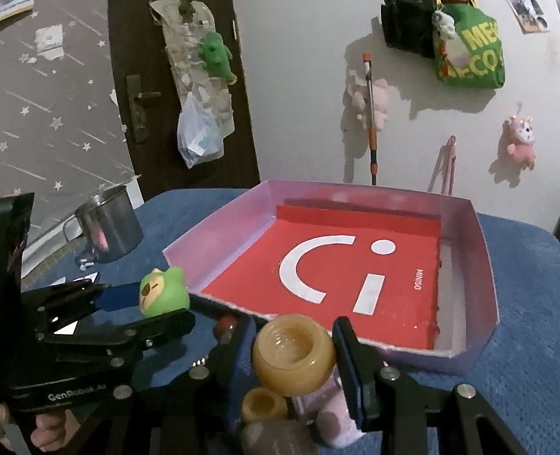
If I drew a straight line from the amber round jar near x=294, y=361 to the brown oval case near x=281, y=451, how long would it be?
3 inches
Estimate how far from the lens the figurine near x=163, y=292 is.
6 inches
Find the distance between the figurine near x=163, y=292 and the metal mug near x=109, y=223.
13 inches
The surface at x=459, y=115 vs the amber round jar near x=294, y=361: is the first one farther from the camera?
yes
